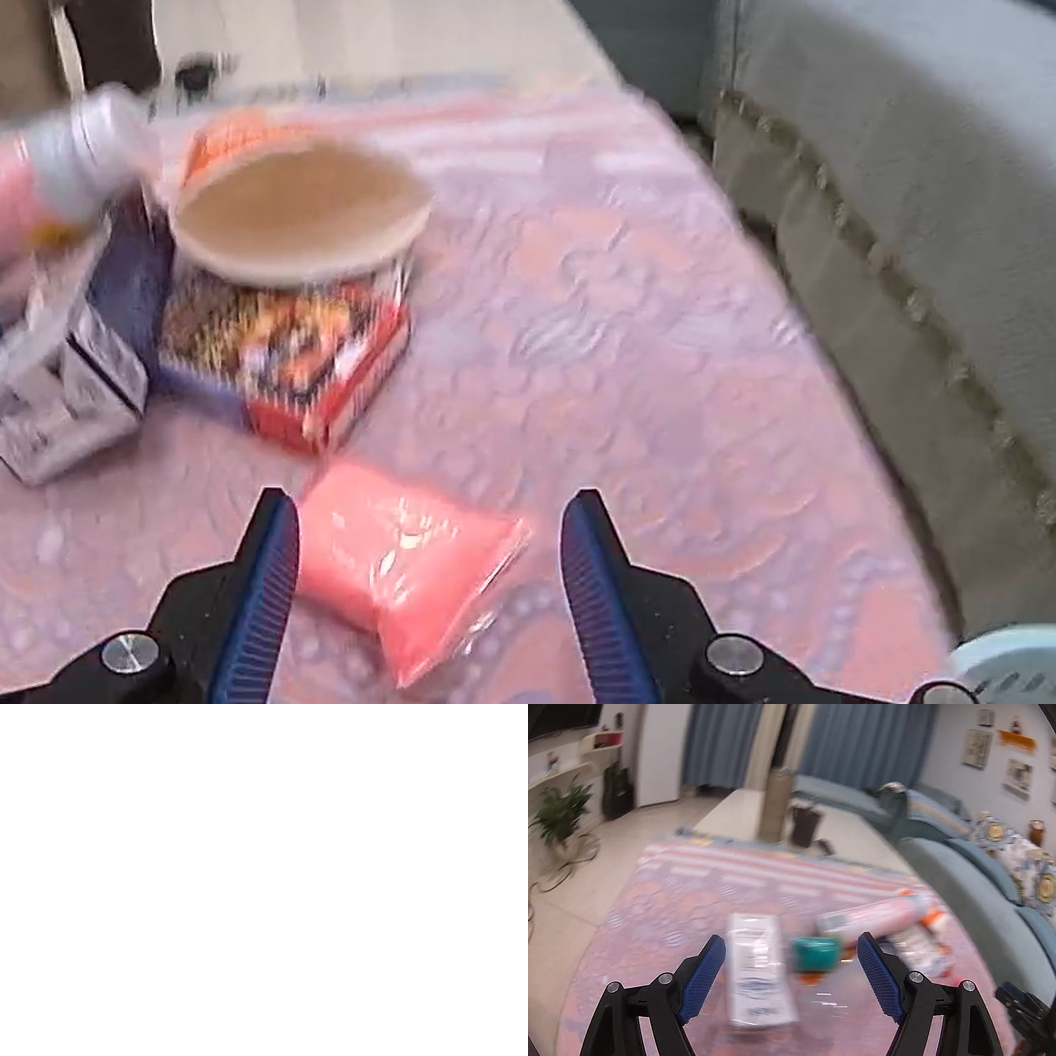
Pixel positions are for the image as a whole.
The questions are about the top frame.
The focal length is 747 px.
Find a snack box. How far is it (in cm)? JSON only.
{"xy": [292, 344], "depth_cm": 25.0}
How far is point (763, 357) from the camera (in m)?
0.26
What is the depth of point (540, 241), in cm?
32.3
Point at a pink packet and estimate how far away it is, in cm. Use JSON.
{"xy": [406, 564], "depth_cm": 17.7}
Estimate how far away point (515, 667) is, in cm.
17.0
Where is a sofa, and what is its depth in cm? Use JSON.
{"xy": [1043, 179], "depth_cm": 41.0}
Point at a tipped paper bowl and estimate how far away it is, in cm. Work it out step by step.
Pixel: (297, 214)
Endpoints: (286, 148), (319, 284)
Apparent span = √((319 - 286)² + (284 - 148)²) = 140 px
Physical span ≈ 5.1 cm
Depth = focal length × physical span / apparent span = 747 × 5.1 / 140 = 27.2 cm
